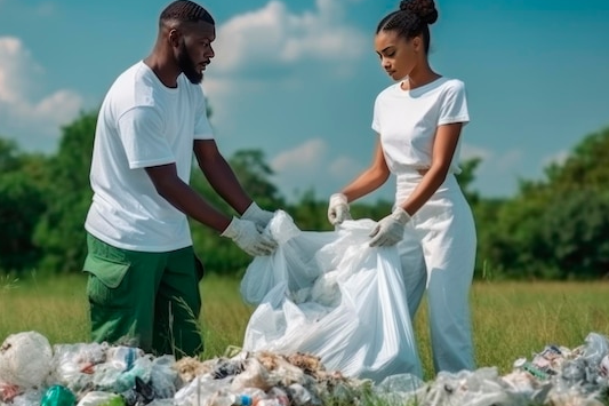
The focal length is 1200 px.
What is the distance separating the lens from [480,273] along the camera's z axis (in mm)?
22021

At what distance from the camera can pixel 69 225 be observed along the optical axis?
100 ft

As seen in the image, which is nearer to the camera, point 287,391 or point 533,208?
point 287,391

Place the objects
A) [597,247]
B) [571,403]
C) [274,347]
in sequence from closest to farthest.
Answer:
[571,403], [274,347], [597,247]

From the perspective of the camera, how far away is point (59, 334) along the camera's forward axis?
26.8 feet

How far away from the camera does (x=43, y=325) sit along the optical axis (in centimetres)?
885

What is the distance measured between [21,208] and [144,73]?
2677 centimetres

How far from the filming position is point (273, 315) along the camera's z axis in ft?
19.5

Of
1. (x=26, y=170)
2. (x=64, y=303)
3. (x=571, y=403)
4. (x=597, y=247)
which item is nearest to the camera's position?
(x=571, y=403)

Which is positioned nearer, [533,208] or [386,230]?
[386,230]

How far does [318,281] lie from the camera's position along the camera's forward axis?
616 cm

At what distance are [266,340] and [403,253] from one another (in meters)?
0.84

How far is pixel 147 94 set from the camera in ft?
19.1

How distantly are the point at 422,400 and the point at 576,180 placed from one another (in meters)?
36.5

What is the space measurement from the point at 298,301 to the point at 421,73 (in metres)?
1.31

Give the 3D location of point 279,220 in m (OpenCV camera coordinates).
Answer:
(-0.13, 0.09, 6.09)

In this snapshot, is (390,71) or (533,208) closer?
(390,71)

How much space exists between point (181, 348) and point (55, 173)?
31.0 m

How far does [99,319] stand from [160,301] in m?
0.32

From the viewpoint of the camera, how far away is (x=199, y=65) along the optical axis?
5.98 meters

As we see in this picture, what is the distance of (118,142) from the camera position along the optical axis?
19.4 ft

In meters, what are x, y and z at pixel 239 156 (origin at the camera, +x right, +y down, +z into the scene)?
(-1.58, -1.14, 29.06)

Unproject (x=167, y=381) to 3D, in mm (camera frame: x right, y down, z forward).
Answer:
(-610, 794, 5341)
